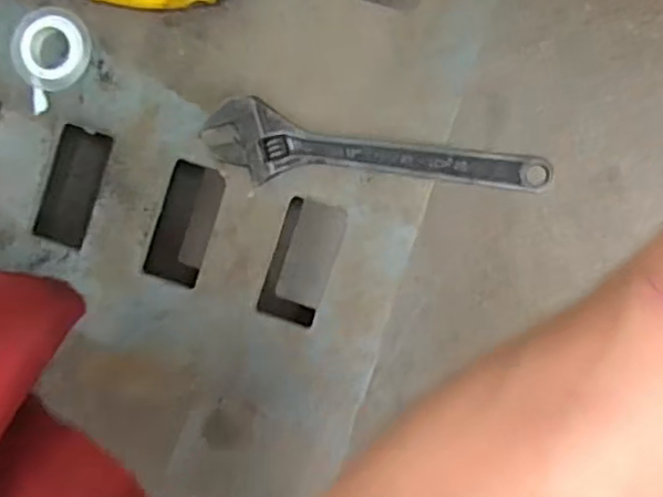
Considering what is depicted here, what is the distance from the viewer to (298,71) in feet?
2.040

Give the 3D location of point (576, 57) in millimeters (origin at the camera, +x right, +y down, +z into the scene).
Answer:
(323, -253, 951)

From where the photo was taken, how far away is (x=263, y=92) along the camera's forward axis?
0.622 m

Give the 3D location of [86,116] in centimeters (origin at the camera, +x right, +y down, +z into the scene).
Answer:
(-21.6, -11.7, 63.9)

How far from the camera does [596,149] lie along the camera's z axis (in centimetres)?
99.1

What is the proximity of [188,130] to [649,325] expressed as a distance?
1.570 ft

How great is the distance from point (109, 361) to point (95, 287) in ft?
0.221

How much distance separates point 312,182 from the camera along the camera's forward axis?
2.037 ft

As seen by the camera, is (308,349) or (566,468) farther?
(308,349)

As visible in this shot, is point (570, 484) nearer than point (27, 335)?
Yes

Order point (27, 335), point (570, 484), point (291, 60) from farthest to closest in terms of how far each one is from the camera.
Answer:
point (291, 60) > point (27, 335) > point (570, 484)

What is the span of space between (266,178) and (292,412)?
20.0 centimetres

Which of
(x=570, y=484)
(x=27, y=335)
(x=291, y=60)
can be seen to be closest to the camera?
(x=570, y=484)

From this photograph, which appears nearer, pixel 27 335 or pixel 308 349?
pixel 27 335

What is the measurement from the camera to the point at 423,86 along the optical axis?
614 mm

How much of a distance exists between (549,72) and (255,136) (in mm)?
518

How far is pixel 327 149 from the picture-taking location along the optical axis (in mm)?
606

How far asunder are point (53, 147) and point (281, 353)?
27.2 cm

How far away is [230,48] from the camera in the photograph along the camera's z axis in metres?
0.625

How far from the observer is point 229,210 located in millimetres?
629

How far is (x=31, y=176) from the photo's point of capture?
0.644m

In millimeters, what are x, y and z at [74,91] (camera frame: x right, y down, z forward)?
(-225, -138, 632)

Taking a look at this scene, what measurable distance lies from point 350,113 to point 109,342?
0.961 feet
